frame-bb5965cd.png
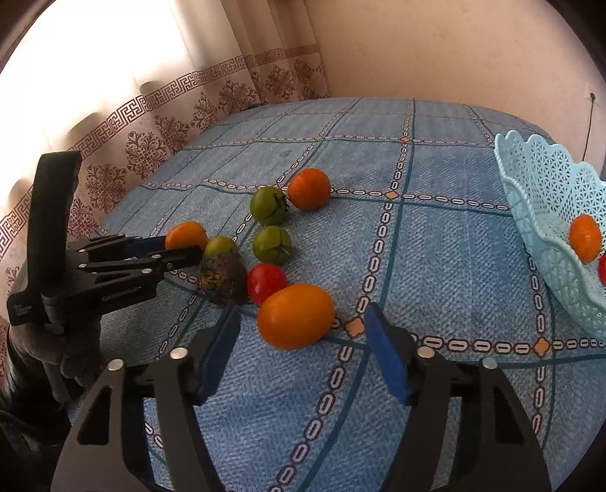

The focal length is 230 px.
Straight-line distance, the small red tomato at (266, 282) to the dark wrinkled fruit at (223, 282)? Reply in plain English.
roughly 2.9 centimeters
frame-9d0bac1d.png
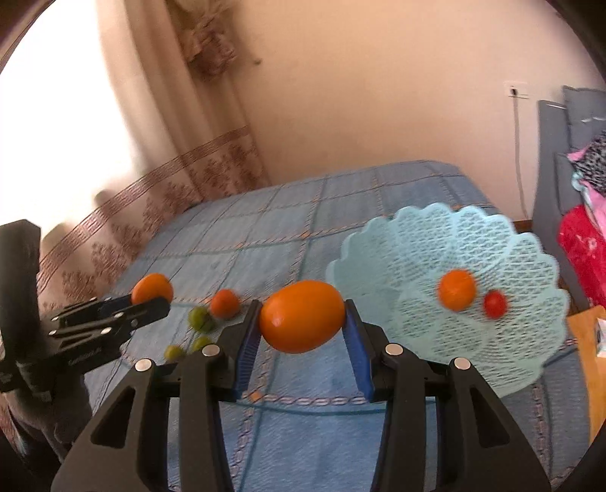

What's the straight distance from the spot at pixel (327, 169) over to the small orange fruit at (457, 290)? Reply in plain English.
114.1 centimeters or so.
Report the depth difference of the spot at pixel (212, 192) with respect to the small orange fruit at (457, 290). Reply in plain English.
76.0 centimeters, approximately.
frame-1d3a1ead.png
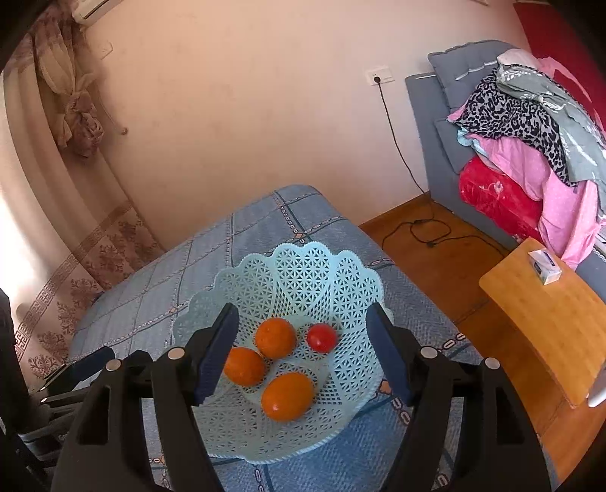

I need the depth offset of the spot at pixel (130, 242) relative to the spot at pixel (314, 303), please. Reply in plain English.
by 79.0 centimeters
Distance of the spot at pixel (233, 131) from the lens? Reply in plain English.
101.3 centimeters, roughly.
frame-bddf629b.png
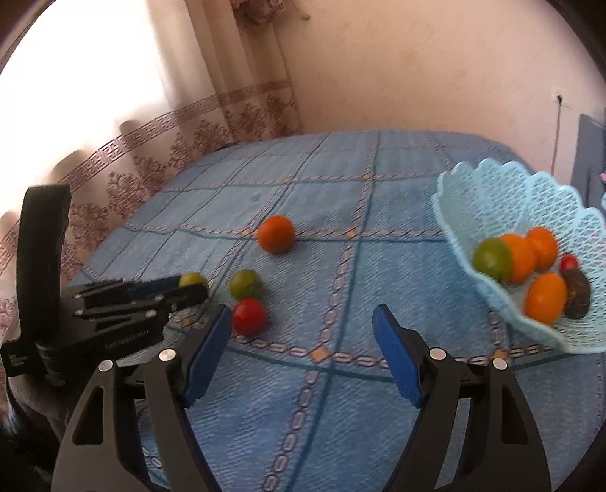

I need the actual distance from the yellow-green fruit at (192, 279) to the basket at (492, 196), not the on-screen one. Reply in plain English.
It comes to 30.6 centimeters.
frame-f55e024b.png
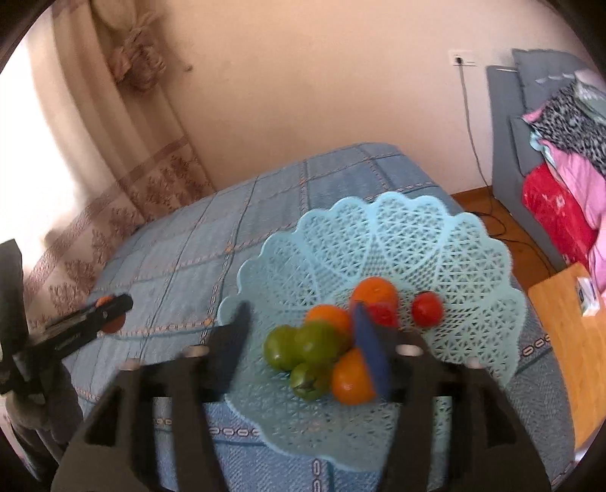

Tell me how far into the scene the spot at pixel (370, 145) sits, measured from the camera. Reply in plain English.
Approximately 46.3 centimeters.
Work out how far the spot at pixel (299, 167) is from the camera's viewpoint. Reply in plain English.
The depth is 50.0 centimeters.
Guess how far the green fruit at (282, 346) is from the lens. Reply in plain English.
14.8 centimeters from the camera.
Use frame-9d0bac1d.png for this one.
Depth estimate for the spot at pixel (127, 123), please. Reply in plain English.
53.2 centimeters, roughly.
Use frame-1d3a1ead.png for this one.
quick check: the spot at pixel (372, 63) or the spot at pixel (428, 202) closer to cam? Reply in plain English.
I'd say the spot at pixel (372, 63).
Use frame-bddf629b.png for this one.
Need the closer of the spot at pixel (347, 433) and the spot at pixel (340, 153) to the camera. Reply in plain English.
That's the spot at pixel (347, 433).
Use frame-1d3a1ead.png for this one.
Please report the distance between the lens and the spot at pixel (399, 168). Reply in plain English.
Depth: 130.6 centimeters.
